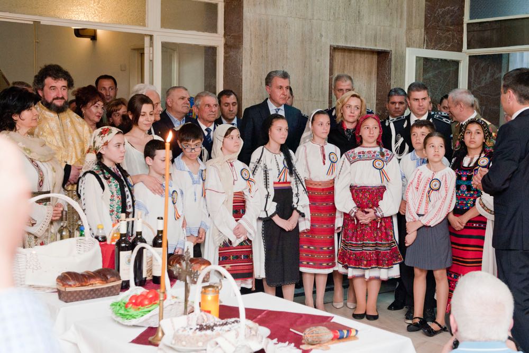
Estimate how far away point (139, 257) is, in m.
2.92
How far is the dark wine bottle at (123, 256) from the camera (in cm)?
288.1
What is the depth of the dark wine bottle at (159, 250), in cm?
292.2
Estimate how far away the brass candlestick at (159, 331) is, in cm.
213.5
